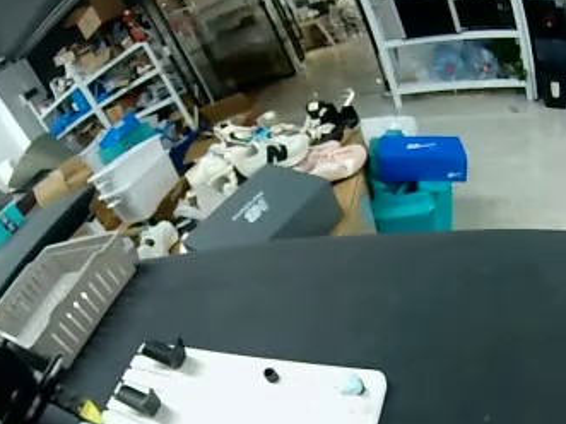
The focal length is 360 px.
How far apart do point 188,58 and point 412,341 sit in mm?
3521

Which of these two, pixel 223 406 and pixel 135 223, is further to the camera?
pixel 135 223

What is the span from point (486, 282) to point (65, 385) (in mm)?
552

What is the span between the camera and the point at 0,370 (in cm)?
24.5

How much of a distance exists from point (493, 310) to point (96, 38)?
4212 millimetres

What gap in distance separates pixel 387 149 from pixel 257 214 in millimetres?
702

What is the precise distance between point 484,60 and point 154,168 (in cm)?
258.5

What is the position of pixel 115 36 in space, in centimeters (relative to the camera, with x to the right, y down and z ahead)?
(-163.7, -192.7, 314.5)

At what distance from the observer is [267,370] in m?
0.291

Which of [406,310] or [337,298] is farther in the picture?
[337,298]

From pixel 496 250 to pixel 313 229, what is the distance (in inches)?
20.83

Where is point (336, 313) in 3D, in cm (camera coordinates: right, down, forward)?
(5.3, 9.9, 34.3)

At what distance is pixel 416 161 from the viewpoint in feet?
4.078

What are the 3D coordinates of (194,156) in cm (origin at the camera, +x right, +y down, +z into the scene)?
(-65.8, -44.1, 267.0)

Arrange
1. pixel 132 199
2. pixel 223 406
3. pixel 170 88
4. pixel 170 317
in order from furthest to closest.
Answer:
pixel 170 88, pixel 132 199, pixel 170 317, pixel 223 406

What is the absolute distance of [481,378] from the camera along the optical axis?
9.02 inches

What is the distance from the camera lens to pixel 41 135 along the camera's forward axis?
3.759m

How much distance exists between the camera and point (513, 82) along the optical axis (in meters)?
2.360

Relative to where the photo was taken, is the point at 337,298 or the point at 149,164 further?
the point at 149,164

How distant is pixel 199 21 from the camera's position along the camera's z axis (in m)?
3.551

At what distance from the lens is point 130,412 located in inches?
12.43

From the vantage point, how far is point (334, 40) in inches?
215.22

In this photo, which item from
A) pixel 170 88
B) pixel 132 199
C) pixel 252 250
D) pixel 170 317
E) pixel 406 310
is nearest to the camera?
pixel 406 310
